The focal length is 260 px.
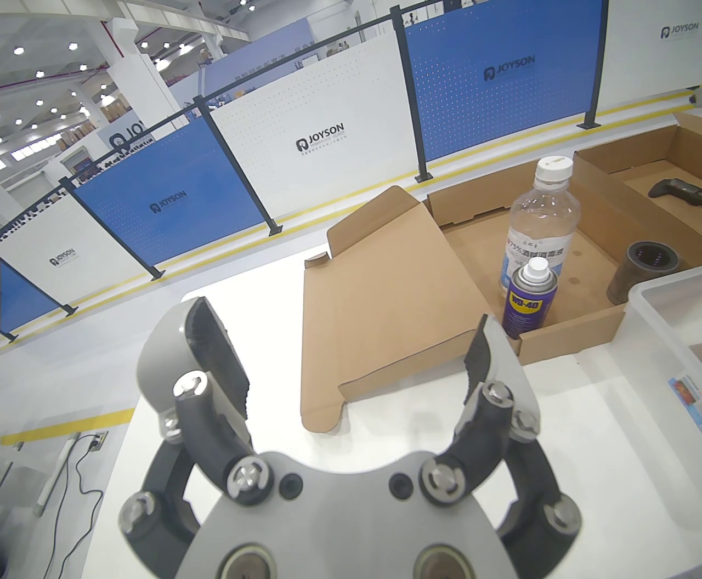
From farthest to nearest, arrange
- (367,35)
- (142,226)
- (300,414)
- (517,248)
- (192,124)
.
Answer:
(142,226)
(192,124)
(367,35)
(300,414)
(517,248)

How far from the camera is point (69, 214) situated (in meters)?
2.360

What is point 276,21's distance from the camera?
2319 millimetres

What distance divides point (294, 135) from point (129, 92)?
1939mm

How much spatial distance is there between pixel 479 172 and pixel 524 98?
2.170 ft

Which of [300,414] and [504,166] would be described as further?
[504,166]

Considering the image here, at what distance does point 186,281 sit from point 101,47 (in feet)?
7.667

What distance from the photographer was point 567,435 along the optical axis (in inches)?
9.71

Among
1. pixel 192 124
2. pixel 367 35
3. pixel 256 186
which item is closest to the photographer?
pixel 367 35

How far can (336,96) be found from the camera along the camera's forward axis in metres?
1.893

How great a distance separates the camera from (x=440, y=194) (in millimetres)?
468

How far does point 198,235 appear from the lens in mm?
2598

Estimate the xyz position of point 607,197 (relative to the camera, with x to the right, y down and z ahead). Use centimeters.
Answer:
(36.5, -14.3, 33.9)

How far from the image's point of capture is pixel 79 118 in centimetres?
259.0

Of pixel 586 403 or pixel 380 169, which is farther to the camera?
pixel 380 169

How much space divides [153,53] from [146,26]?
9.81 inches

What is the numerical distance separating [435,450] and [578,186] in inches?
17.10

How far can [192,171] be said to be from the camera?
2.170m

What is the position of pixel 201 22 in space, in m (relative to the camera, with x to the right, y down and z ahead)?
(-1.407, -2.732, 2.358)

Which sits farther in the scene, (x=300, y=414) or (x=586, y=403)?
(x=300, y=414)

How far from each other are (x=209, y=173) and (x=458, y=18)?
215.0cm

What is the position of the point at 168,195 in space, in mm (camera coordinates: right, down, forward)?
(-1571, -936, 2284)

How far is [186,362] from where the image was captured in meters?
0.094
